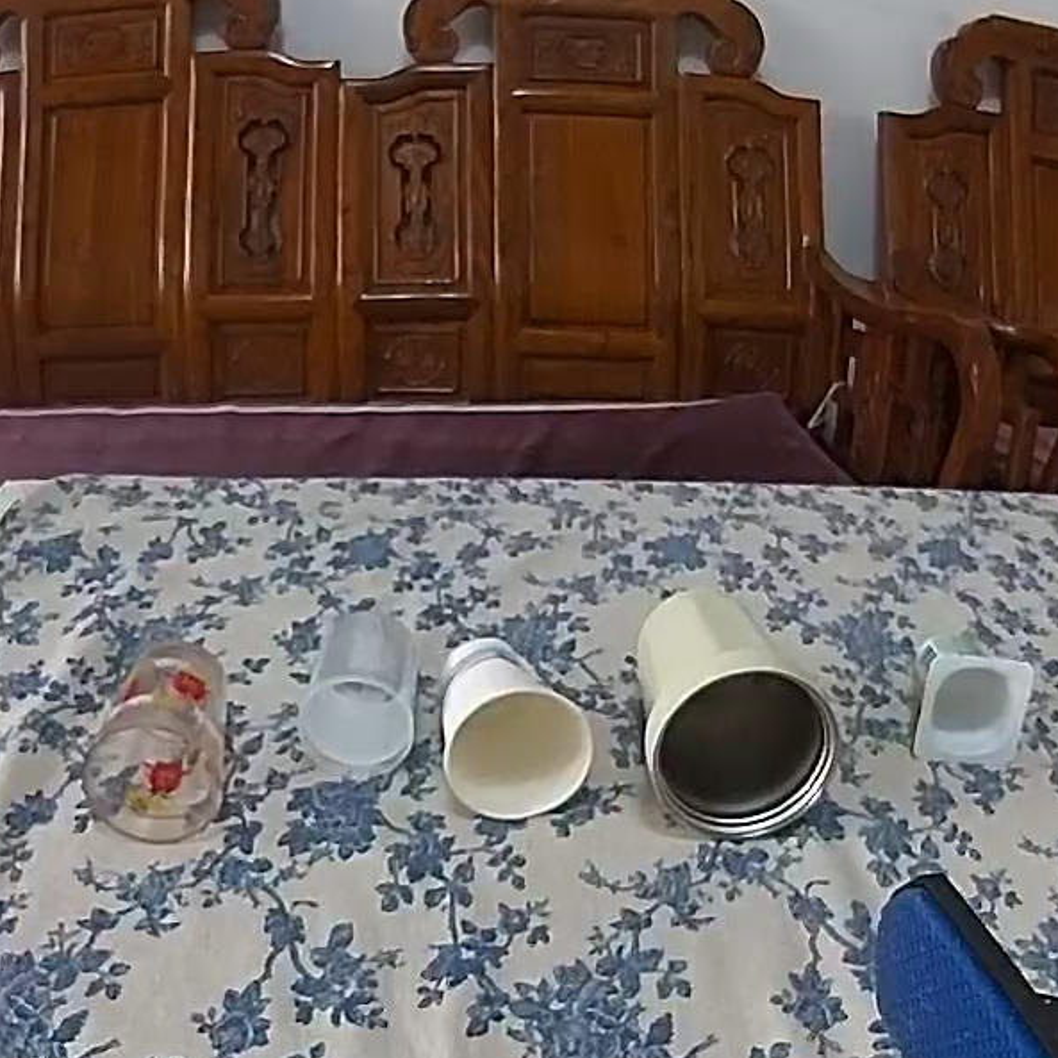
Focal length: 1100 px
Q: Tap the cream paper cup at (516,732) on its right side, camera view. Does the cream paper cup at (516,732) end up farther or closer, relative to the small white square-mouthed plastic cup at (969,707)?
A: farther
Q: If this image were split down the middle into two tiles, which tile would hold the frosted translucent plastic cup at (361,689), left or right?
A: left
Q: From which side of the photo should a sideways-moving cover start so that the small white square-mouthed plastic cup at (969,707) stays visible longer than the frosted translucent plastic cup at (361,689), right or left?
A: left
